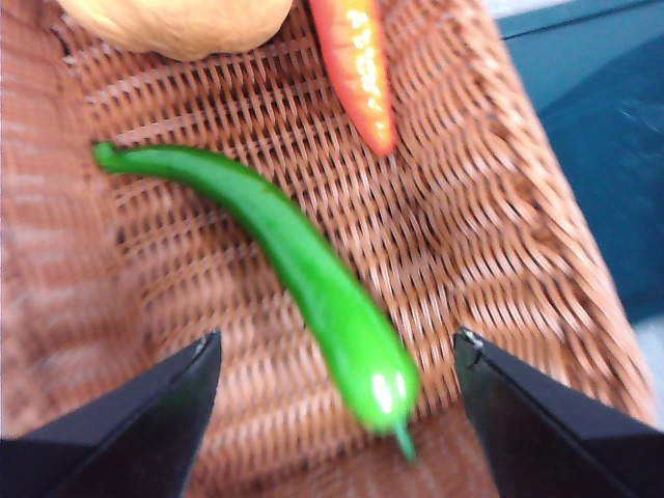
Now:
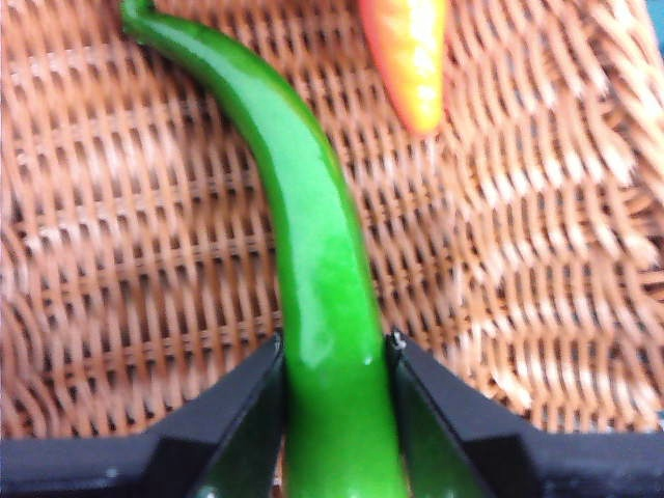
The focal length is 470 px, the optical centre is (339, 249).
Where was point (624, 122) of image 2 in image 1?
[502, 130]
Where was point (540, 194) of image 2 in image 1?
[463, 184]
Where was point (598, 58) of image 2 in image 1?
[482, 91]
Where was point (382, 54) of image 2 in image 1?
[347, 105]
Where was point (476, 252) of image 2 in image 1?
[432, 231]
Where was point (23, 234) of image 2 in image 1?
[125, 251]
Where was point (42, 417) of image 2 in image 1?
hidden
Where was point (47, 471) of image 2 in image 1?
on the gripper
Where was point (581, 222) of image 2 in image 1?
[490, 198]
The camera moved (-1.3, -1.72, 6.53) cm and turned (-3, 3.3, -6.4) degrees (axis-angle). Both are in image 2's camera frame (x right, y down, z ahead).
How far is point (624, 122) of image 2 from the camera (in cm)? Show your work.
Same point in image 1: (502, 130)
Lens distortion: small
Corrected for the turn = (502, 130) rotated by (3, -3.3, 6.4) degrees = (488, 123)
Shift in x = 488 − 624 = -136 px
Pixels from centre = 488 − 339 = 149 px
Depth = (focal length × move right − pixels from centre × move ahead) ÷ shift = (470 × (-1.3) − 149 × 6.53) ÷ (-136) = (-611 − 972.97) ÷ (-136) = -1583.97 ÷ (-136) = 11.6 cm
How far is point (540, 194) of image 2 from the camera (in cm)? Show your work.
Same point in image 1: (463, 184)
Lens distortion: small
Corrected for the turn = (463, 184) rotated by (3, -3.3, 6.4) degrees = (443, 173)
Shift in x = 443 − 540 = -97 px
Pixels from centre = 443 − 339 = 104 px
Depth = (focal length × move right − pixels from centre × move ahead) ÷ shift = (470 × (-1.3) − 104 × 6.53) ÷ (-97) = (-611 − 679.12) ÷ (-97) = -1290.12 ÷ (-97) = 13.3 cm
